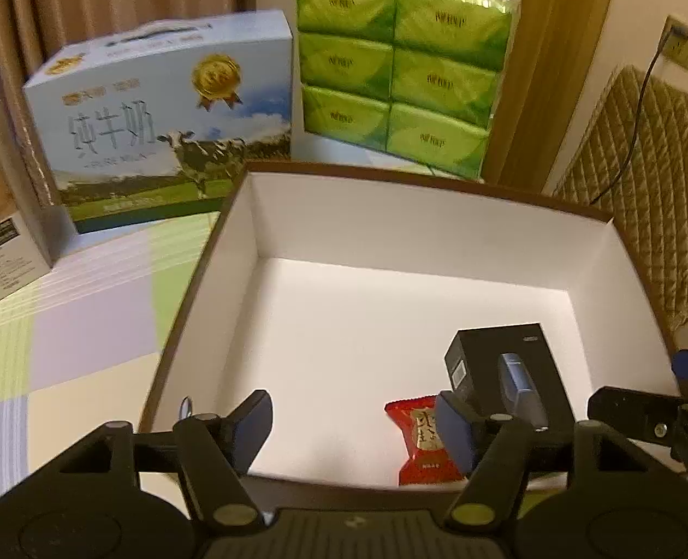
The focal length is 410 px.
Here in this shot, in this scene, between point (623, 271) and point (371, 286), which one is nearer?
point (623, 271)

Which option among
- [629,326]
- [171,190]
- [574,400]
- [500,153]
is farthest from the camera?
[500,153]

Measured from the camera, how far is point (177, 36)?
318 mm

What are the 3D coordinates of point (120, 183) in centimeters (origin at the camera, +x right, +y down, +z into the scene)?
(-24.0, -10.6, 38.3)

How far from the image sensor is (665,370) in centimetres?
22.4

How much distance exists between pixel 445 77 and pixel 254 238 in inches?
11.42

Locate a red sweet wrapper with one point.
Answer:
[423, 439]

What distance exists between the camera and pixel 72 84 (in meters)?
0.287

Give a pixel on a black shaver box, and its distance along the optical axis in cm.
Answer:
[519, 351], 29.6 cm

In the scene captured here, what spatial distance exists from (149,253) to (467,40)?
415 mm

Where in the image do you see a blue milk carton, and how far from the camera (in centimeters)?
[159,117], 34.4 centimeters

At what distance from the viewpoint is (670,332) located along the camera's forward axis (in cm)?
23.4

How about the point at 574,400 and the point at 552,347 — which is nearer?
the point at 574,400

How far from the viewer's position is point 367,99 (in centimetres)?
49.4

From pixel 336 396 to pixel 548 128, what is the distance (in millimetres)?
789

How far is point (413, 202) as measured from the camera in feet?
1.105

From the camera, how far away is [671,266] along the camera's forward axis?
59.2 cm

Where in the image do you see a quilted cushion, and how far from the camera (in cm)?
[683, 188], 54.0 cm

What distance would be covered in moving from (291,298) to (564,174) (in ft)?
2.383

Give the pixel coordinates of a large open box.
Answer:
(421, 237)

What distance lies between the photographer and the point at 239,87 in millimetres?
344

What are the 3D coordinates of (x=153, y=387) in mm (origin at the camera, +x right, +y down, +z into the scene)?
(-99, 55, 189)
